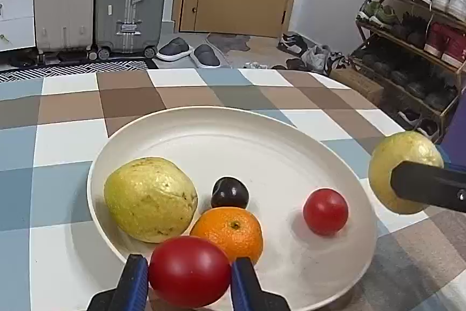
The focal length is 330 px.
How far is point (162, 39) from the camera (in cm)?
192.4
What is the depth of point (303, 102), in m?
0.397
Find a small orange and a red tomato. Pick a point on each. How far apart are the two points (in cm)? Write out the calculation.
Small orange: at (232, 229), depth ≈ 17.0 cm
Red tomato: at (190, 273), depth ≈ 11.7 cm
Difference across the image ≈ 2.3 cm
Depth difference = 17.0 - 11.7 = 5.3 cm
Straight-line distance = sqrt(difference across the image^2 + depth difference^2) = sqrt(2.3^2 + 5.3^2) = 5.8 cm
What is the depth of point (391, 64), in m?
1.387
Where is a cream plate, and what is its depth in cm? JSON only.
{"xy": [277, 160], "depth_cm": 28.0}
